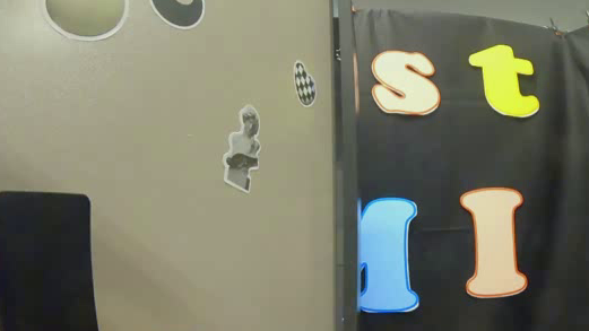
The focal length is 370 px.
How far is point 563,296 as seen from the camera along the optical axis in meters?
0.651

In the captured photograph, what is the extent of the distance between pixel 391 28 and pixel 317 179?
877 millimetres

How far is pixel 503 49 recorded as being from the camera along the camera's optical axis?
0.940 meters

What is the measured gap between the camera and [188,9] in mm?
198

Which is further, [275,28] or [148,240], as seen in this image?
[275,28]

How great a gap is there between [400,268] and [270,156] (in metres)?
0.624

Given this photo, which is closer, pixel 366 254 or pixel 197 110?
pixel 197 110

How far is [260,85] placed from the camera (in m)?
0.261

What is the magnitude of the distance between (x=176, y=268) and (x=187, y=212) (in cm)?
3.3

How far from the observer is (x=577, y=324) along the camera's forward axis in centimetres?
60.2

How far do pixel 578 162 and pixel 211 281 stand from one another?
0.968 metres

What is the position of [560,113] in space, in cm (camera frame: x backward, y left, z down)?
(-82.3, -72.9, -22.1)

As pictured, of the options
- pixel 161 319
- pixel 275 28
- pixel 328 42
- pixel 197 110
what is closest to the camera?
pixel 161 319

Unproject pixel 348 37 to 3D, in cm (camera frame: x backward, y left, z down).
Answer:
(-38.9, -5.7, -16.8)

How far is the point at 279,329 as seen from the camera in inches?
9.54

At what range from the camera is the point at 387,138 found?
87.6 cm

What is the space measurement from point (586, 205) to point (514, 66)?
1.639ft

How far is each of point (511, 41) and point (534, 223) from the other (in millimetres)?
658

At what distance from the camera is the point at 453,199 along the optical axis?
0.803 m

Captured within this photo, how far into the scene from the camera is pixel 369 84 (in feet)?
3.051

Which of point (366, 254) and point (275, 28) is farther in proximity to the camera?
point (366, 254)

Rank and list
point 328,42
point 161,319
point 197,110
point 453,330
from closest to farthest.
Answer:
point 161,319 < point 197,110 < point 328,42 < point 453,330

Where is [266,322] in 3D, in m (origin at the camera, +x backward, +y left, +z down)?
(-0.229, 0.021, 0.123)
